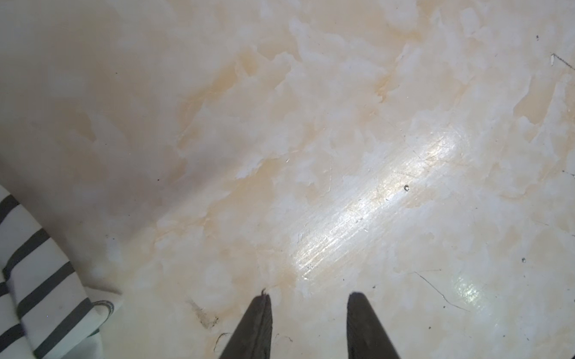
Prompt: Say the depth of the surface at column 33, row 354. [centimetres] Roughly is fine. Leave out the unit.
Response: 14

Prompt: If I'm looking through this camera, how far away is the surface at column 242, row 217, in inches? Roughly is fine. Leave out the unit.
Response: 7

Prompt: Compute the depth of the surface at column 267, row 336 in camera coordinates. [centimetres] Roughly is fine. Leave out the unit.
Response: 9

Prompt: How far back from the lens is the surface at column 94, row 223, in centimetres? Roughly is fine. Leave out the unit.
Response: 16

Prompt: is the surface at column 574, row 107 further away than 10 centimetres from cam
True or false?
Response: True.

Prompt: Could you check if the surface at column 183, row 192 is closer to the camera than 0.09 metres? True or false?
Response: False.

